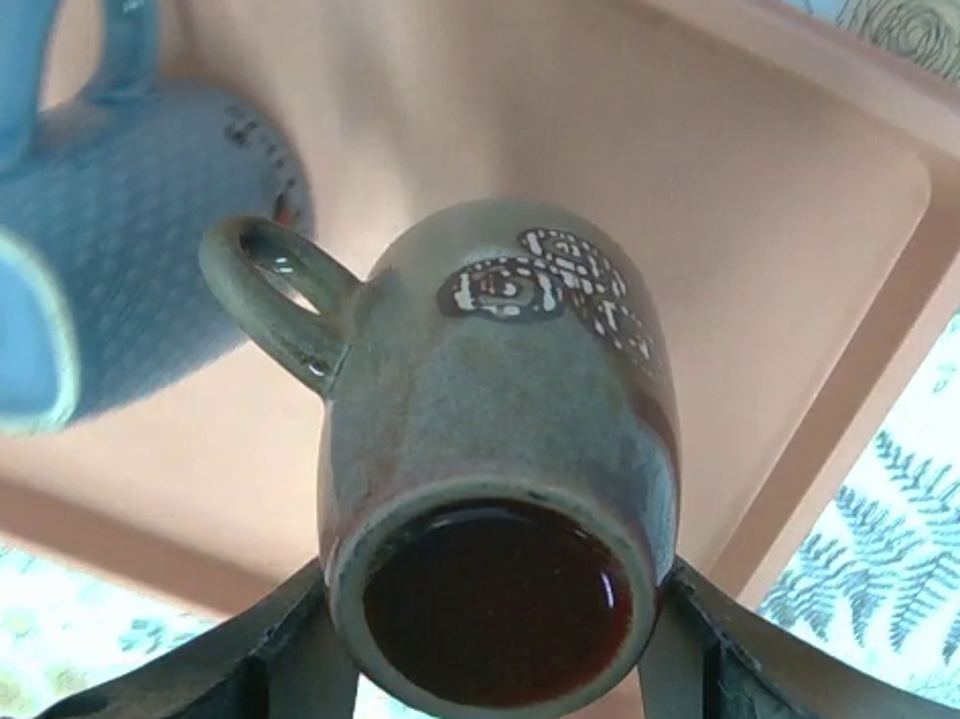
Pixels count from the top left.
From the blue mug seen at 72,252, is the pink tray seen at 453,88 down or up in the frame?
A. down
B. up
B. up
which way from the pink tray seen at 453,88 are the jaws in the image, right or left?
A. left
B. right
B. right
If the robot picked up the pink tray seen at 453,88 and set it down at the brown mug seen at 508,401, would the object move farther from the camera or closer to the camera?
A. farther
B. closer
B. closer
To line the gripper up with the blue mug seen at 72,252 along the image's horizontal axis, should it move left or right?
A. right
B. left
B. left
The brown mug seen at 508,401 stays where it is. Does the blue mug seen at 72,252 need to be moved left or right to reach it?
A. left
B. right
B. right
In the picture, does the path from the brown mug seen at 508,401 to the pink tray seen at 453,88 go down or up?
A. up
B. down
A. up
